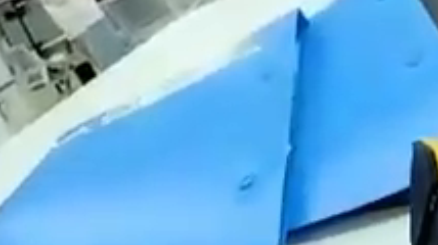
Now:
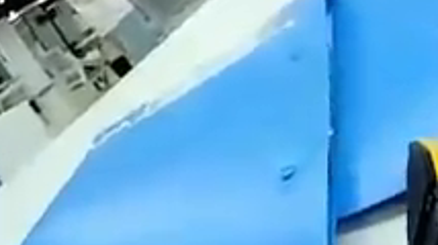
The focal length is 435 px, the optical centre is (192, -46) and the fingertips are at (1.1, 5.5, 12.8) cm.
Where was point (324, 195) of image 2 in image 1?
[278, 207]
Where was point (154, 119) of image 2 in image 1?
[119, 125]
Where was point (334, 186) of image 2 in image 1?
[288, 200]
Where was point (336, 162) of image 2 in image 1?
[292, 177]
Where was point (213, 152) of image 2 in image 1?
[176, 160]
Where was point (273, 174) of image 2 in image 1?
[232, 185]
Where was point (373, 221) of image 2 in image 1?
[320, 235]
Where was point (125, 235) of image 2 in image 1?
[83, 233]
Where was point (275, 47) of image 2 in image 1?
[245, 67]
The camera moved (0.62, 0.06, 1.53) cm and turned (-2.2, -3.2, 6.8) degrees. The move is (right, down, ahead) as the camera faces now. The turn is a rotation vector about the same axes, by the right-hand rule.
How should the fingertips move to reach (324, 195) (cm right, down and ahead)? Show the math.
Match in image 1: (278, 207)
Lens distortion: large, but it mostly cancels out here
Without the rotation = (278, 207) rotated by (2.2, 3.2, -6.8) degrees = (330, 175)
Shift in y = 175 - 195 = -20 px
Pixels from centre = 175 - (-46) = 221 px
Depth = (focal length * move down - pixels from centre * move ahead) / shift = (435 * 0.06 - 221 * 1.53) / (-20) = (26.1 - 338.13) / (-20) = -312.03 / (-20) = 15.6 cm
Right of the camera: about 5.5 cm
Down from the camera: about 10.2 cm
From the fingertips = (right, down, depth) - fingertips = (5.5, 10.2, 15.6) - (1.1, 5.5, 12.8) = (4.4, 4.7, 2.8) cm
If I closed now, would that point be between the fingertips? no
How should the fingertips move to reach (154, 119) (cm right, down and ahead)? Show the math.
Match in image 1: (119, 125)
Lens distortion: too large to triangulate
Estimated depth: about 37.3 cm
Right of the camera: about -3.4 cm
Down from the camera: about 15.0 cm
From the fingertips = (right, down, depth) - fingertips = (-3.4, 15.0, 37.3) - (1.1, 5.5, 12.8) = (-4.5, 9.5, 24.5) cm
If I closed now, would that point be between the fingertips? no
